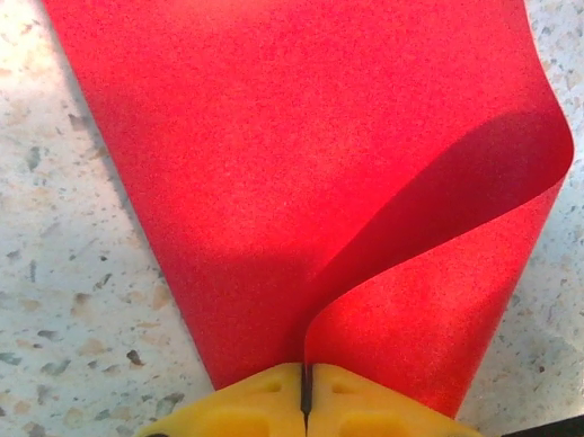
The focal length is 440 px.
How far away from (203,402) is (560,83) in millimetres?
110

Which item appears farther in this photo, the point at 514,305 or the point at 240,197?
the point at 514,305

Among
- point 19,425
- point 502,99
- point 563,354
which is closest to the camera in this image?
point 19,425

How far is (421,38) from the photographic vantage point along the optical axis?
9.1cm

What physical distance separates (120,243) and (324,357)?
0.156 ft

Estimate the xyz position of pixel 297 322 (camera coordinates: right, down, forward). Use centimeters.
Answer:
(0.1, 2.2, 9.1)

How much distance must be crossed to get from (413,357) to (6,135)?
9.1cm

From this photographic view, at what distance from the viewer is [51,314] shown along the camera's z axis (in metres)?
0.07

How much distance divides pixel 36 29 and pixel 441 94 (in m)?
0.08

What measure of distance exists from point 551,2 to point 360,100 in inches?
2.26

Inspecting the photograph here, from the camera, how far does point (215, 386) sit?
0.284 feet

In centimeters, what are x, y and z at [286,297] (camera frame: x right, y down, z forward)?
(-0.1, 1.6, 8.9)

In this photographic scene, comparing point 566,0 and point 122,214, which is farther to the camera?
point 566,0

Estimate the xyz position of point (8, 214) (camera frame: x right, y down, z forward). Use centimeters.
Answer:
(-4.6, -0.1, 7.1)

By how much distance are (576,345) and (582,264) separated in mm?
25

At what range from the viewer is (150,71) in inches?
2.92

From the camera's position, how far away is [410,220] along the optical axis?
0.319ft

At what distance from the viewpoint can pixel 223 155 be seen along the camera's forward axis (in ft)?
0.27

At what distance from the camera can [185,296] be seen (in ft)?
0.27

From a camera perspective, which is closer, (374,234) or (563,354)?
(374,234)

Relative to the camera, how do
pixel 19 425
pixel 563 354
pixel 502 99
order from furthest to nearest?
1. pixel 563 354
2. pixel 502 99
3. pixel 19 425

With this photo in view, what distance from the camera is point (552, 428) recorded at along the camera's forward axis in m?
0.10

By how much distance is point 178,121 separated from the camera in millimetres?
77
